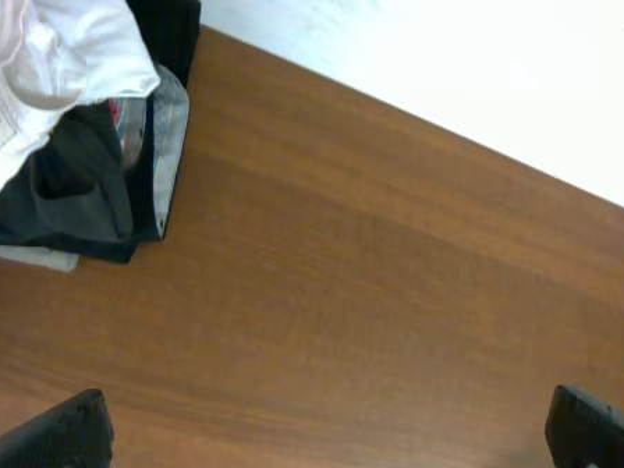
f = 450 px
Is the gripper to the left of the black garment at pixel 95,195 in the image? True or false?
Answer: false
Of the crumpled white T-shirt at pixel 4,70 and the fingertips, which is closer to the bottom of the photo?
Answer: the fingertips
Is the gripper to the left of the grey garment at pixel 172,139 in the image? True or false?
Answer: false
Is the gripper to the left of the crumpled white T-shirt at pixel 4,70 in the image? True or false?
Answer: false
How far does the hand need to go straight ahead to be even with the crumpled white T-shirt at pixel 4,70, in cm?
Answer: 26.4 centimetres
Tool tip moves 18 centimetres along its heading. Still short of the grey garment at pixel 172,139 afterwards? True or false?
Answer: true
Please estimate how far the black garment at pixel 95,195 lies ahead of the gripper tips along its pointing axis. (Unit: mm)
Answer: 253 millimetres
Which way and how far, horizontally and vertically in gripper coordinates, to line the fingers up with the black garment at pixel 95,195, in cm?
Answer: left 18.0 centimetres; down 3.9 centimetres
